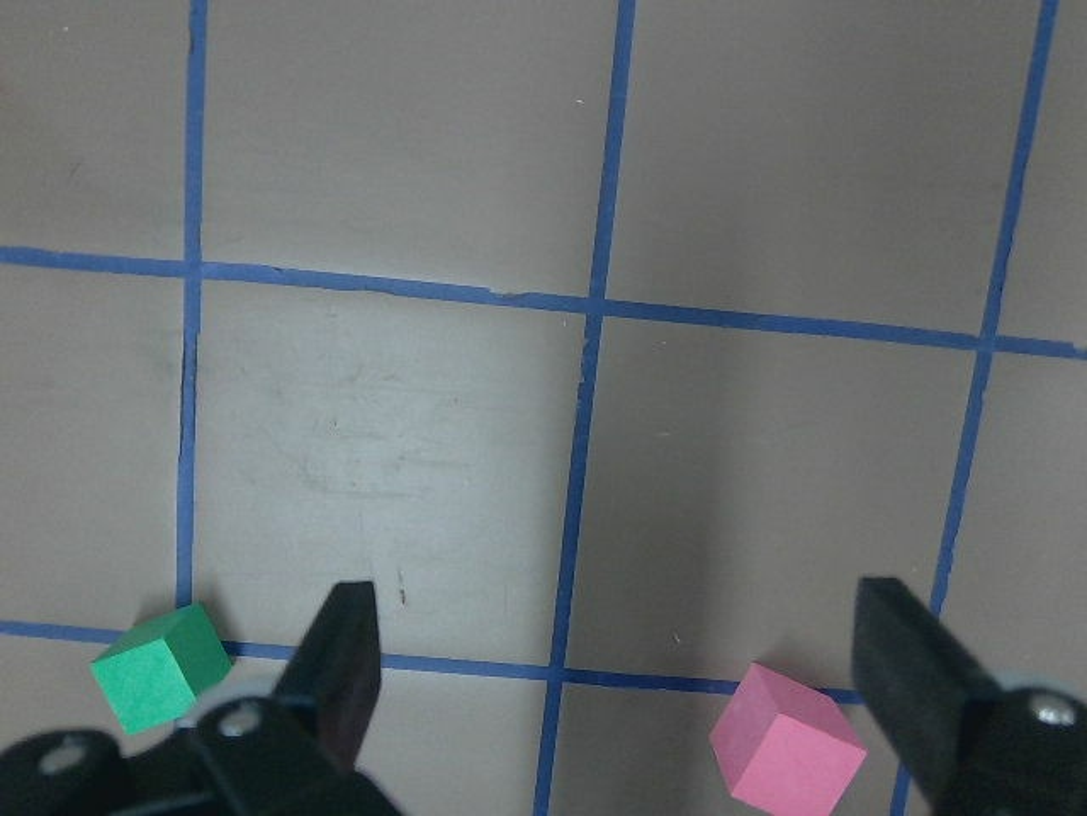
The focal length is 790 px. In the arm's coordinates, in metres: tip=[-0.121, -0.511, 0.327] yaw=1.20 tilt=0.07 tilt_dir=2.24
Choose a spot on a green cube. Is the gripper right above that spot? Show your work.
Green cube: at (167, 658)
Where the gripper would land: (568, 393)
Error right in the image: about -0.230 m
Error up in the image: about -0.143 m
Image right, in the arm's axes = (cos(yaw), sin(yaw)) = (cos(1.20), sin(1.20)) = (0.362, 0.932)
Image up, in the arm's axes = (-sin(yaw), cos(yaw)) = (-0.932, 0.362)
Move = error right * image right + error up * image up = -0.230 * (0.362, 0.932) + (-0.143) * (-0.932, 0.362) = (0.050, -0.266) m
Goal = tip + move = (-0.121, -0.511) + (0.050, -0.266) = (-0.071, -0.777) m
Length of the move = sqrt(0.050^2 + (-0.266)^2) = 0.271 m
Lined up (within 0.02 m)? 0.271 >= 0.02, so no
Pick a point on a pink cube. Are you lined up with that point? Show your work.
Pink cube: at (790, 752)
Where the gripper would land: (568, 393)
Error right in the image: about 0.126 m
Error up in the image: about -0.206 m
Image right, in the arm's axes = (cos(yaw), sin(yaw)) = (cos(1.20), sin(1.20)) = (0.362, 0.932)
Image up, in the arm's axes = (-sin(yaw), cos(yaw)) = (-0.932, 0.362)
Move = error right * image right + error up * image up = 0.126 * (0.362, 0.932) + (-0.206) * (-0.932, 0.362) = (0.238, 0.043) m
Goal = tip + move = (-0.121, -0.511) + (0.238, 0.043) = (0.117, -0.468) m
Length of the move = sqrt(0.238^2 + 0.043^2) = 0.242 m
Lined up (within 0.02 m)? 0.242 >= 0.02, so no
